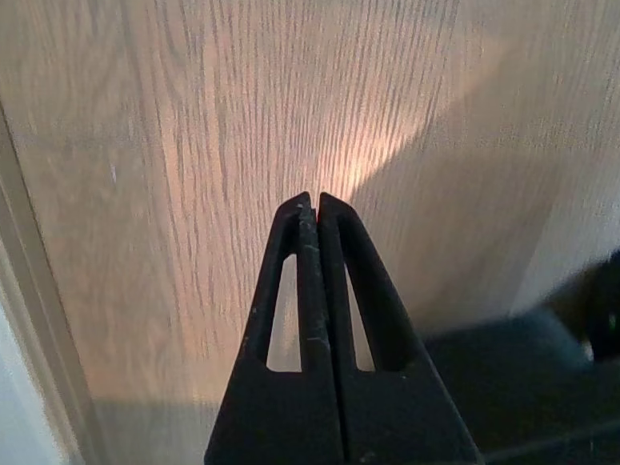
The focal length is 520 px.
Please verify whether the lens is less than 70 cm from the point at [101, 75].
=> Yes.
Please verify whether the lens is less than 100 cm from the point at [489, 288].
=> Yes.
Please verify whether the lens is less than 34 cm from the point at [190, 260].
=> No.
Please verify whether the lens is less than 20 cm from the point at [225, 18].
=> No.
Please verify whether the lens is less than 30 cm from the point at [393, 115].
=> No.
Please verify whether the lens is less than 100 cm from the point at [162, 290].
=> Yes.
